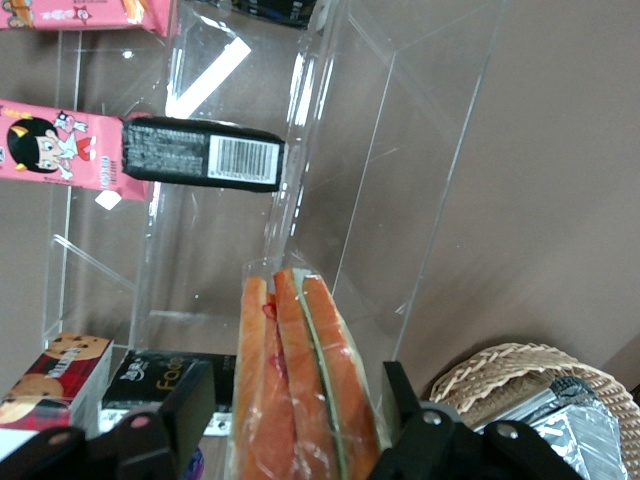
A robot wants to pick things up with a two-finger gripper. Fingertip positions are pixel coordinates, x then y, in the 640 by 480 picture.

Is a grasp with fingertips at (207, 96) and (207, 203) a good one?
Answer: Yes

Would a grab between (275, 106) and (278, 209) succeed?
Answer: Yes

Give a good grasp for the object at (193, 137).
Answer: [[211, 200], [218, 102]]

